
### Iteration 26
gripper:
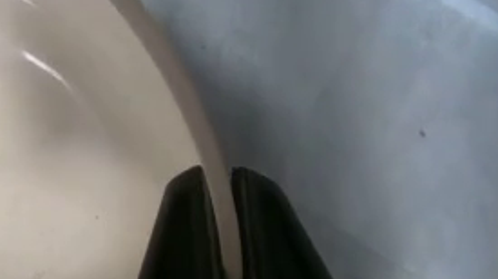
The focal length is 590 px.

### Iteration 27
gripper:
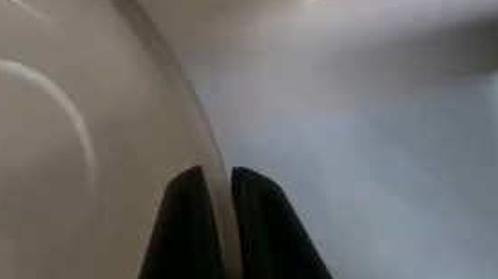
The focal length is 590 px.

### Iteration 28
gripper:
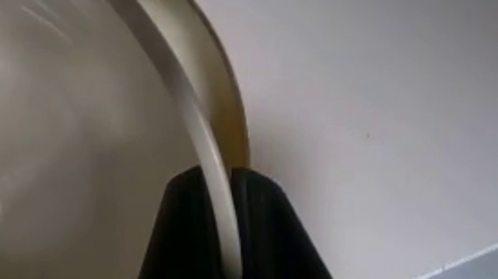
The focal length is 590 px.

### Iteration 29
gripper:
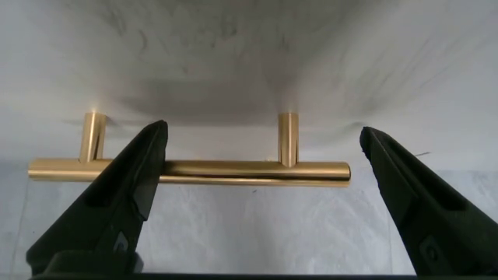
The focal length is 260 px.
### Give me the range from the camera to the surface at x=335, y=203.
Approximately 51.3 centimetres

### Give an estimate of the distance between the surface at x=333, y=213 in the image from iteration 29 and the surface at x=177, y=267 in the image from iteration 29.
Approximately 32.7 centimetres

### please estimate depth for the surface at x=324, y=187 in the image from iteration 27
Approximately 62.0 centimetres

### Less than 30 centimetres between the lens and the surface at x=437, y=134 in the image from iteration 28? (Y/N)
Y

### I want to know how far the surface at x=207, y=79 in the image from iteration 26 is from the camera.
Approximately 63.7 centimetres

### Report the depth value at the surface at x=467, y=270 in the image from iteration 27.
Approximately 60.6 centimetres

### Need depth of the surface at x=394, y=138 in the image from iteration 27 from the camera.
Approximately 61.5 centimetres

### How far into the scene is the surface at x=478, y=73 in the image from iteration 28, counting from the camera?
Approximately 18.2 centimetres

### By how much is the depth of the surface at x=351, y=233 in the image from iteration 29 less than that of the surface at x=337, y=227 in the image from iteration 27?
11.6 centimetres

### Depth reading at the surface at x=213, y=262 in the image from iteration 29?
Approximately 50.4 centimetres

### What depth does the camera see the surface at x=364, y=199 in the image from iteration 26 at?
Approximately 64.6 centimetres

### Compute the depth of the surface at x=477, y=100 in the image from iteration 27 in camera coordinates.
Approximately 60.9 centimetres

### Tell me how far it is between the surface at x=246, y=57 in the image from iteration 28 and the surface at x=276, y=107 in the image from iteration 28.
Approximately 1.8 centimetres

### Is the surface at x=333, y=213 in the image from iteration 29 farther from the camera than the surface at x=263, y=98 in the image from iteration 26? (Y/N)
N

